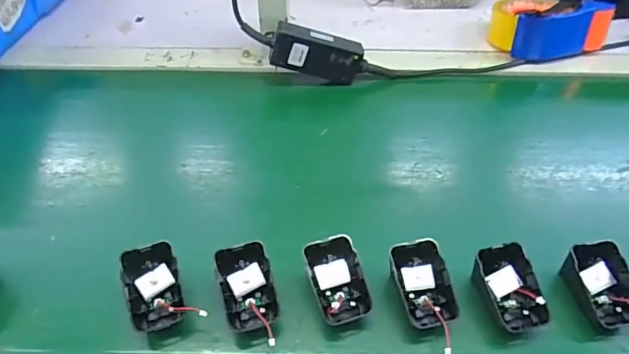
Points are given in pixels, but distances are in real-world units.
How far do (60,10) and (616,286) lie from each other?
0.88 m

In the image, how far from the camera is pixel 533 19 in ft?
2.09

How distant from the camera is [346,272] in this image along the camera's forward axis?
1.311ft

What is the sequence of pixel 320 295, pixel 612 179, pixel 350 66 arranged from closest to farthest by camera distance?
pixel 320 295, pixel 612 179, pixel 350 66

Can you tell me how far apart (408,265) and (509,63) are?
40.3cm

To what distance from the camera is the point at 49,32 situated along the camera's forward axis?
0.73 metres

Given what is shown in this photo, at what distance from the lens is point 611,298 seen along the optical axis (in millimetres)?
392

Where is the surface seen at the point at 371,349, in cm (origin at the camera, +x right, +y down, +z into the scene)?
(4.5, 13.8, 37.5)

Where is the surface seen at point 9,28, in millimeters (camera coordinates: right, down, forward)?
(-449, -219, 687)

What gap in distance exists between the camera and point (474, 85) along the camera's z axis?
28.51 inches

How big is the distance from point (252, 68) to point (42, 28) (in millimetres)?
363

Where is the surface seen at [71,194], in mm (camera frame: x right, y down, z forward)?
(-257, 18, 494)

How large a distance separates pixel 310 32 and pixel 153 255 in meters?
0.34

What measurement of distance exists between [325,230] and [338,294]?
42.8 cm

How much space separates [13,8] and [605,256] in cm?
82.3

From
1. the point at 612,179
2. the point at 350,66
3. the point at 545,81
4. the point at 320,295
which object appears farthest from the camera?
the point at 545,81

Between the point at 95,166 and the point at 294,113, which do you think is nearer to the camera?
the point at 95,166

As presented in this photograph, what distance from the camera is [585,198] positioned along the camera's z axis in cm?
49.5

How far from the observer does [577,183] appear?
19.78 inches

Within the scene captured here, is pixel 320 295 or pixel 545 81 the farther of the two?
pixel 545 81

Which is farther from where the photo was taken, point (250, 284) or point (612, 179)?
point (612, 179)

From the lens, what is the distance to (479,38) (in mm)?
729

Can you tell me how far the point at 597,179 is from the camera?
0.51 m
